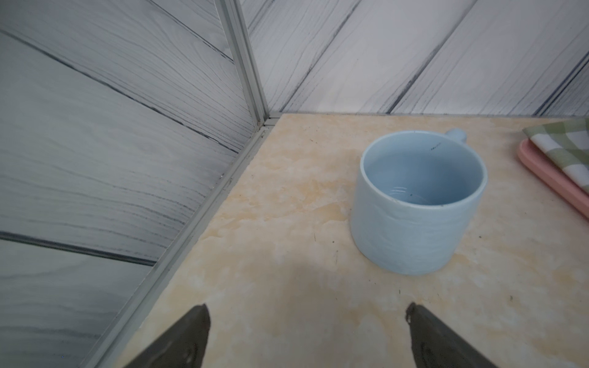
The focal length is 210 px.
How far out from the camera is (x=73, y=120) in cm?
20.8

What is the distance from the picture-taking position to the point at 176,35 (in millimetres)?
289

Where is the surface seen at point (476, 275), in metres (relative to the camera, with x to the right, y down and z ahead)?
(0.159, 0.069, 0.186)

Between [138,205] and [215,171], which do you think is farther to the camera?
[215,171]

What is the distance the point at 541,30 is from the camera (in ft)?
0.93

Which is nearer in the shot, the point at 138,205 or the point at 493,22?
the point at 138,205

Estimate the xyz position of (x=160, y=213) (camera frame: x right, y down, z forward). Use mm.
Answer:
(-197, 27, 290)

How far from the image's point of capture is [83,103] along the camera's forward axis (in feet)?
0.70

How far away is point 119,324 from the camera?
228 mm

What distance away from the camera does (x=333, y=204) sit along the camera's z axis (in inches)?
10.18

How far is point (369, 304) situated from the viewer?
179 millimetres

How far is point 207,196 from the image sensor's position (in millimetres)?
350

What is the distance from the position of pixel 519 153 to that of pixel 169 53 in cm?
47.7

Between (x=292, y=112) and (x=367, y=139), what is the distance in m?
0.18

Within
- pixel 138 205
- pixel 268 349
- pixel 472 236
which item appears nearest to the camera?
pixel 268 349

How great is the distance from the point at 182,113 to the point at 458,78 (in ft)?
1.43

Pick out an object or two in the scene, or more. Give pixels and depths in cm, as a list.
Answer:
- pink tray (542, 166): 24.0 cm
- pale blue mug (414, 207): 14.0 cm

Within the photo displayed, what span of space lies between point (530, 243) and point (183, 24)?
485 mm
